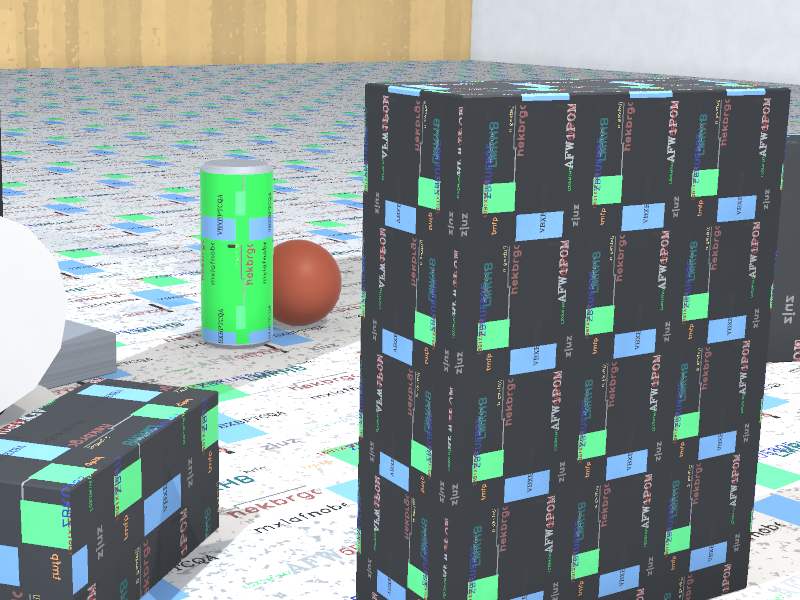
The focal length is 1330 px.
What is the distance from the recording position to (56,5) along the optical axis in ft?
13.775

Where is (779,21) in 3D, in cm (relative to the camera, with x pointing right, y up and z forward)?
(123.9, 90.9, 435.7)

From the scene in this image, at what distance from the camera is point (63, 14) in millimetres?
4220

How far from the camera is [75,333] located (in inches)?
35.41

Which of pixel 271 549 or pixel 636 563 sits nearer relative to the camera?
pixel 636 563

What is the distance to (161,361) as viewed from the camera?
0.941m

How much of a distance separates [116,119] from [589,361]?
7.379ft

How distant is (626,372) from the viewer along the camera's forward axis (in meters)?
0.532

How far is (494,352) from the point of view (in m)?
0.494

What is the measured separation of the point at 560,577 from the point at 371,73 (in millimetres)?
3923

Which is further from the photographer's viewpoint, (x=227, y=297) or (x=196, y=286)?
(x=196, y=286)

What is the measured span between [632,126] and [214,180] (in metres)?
0.494

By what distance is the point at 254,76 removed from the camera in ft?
13.329

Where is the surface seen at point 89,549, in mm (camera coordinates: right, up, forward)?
(-122, -98, 525)

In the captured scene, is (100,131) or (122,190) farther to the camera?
(100,131)

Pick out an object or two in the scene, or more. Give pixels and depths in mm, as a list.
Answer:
- can (236, 253): 958 mm
- ball (304, 282): 1013 mm

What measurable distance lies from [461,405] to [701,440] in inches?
5.08

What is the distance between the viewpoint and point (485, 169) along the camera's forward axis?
18.70 inches
